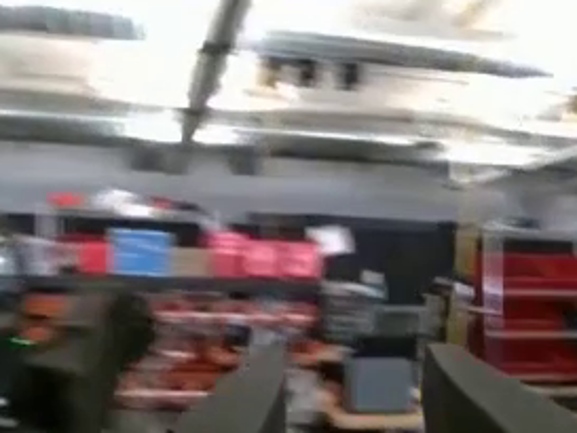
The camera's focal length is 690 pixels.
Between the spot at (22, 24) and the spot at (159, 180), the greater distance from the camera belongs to the spot at (159, 180).
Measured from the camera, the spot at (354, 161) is 16.8 feet away.
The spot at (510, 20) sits 12.6 feet from the camera.
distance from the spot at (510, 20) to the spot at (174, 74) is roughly 6.5 feet
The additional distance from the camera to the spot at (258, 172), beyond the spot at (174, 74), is 2.7 feet.
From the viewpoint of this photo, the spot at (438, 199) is 16.8 feet away.
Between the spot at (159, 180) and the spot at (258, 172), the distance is 2.4 feet.
